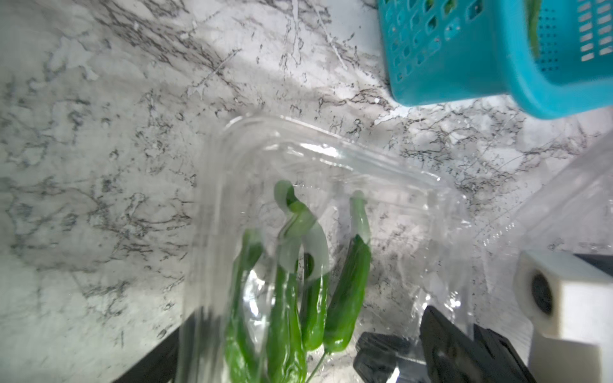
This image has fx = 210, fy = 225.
Operator: Would cropping away the left half of the photo leave the part of the teal basket @ 458,53 in it?
Robot: yes
Operator: To slide the container @ 413,261 to the horizontal centre of the photo, which way should it move, left or right?
Robot: left
